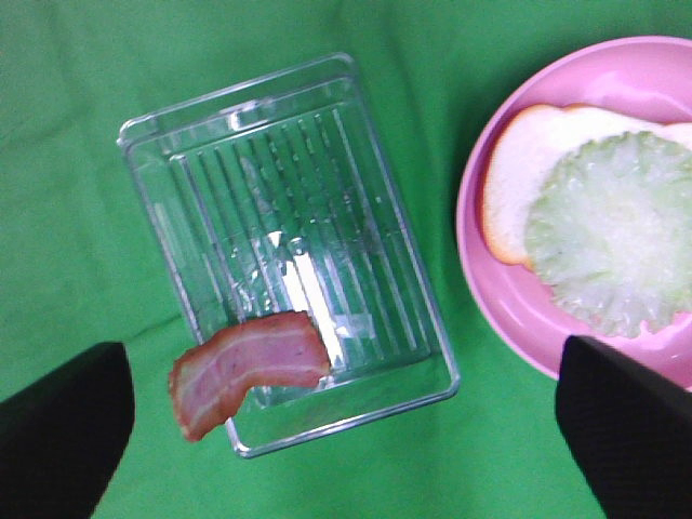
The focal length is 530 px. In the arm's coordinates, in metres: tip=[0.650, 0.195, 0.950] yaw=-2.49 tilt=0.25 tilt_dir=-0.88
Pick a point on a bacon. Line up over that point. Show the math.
Bacon: at (273, 350)
Where the gripper would land: (340, 246)
Gap right in the picture ≈ -0.041 m
Gap up in the picture ≈ -0.067 m
Picture right, in the arm's axes = (cos(yaw), sin(yaw)) = (cos(-2.49), sin(-2.49)) = (-0.795, -0.606)
Picture up, in the arm's axes = (-sin(yaw), cos(yaw)) = (0.606, -0.795)
Move = gap right × picture right + gap up × picture up = -0.041 × (-0.795, -0.606) + (-0.067) × (0.606, -0.795) = (-0.008, 0.078) m
Goal = tip + move = (0.650, 0.195) + (-0.008, 0.078) = (0.642, 0.273) m
Distance to move = √((-0.008)² + 0.078²) = 0.078 m
Lined up already (within 0.02 m)? 0.078 ≥ 0.02, so no
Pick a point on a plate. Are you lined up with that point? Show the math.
Plate: at (638, 76)
Where the gripper would land: (340, 246)
Gap right in the picture ≈ 0.171 m
Gap up in the picture ≈ 0.104 m
Picture right, in the arm's axes = (cos(yaw), sin(yaw)) = (cos(-2.49), sin(-2.49)) = (-0.795, -0.606)
Picture up, in the arm's axes = (-sin(yaw), cos(yaw)) = (0.606, -0.795)
Move = gap right × picture right + gap up × picture up = 0.171 × (-0.795, -0.606) + 0.104 × (0.606, -0.795) = (-0.073, -0.186) m
Goal = tip + move = (0.650, 0.195) + (-0.073, -0.186) = (0.577, 0.009) m
Distance to move = √((-0.073)² + (-0.186)²) = 0.200 m
Lined up (within 0.02 m)? 0.200 ≥ 0.02, so no
